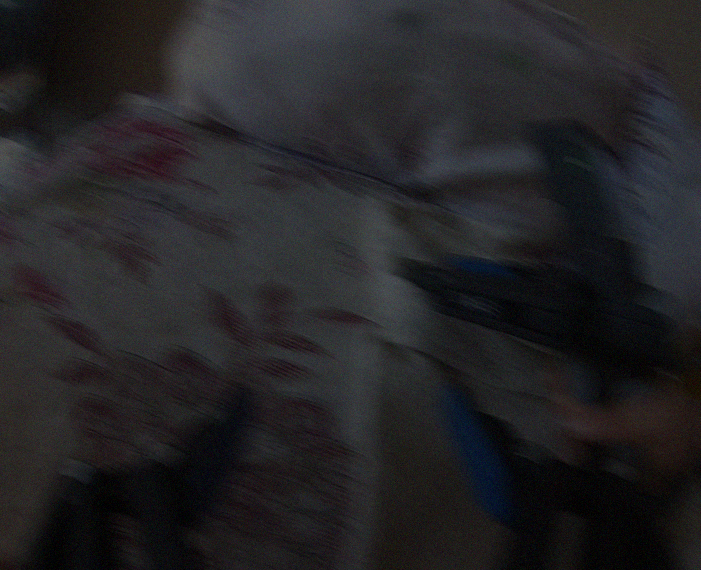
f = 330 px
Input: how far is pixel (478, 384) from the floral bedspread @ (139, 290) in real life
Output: 8.9 in
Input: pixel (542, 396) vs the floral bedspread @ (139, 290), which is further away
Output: pixel (542, 396)
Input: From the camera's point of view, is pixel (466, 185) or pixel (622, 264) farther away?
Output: pixel (466, 185)
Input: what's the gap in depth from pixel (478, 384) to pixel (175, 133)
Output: 3.1 in
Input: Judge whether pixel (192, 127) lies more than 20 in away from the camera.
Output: no
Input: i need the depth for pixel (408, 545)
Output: 4.5 in
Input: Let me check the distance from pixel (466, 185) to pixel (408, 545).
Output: 12.9 in
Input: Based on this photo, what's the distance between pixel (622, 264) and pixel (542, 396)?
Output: 6.4 in
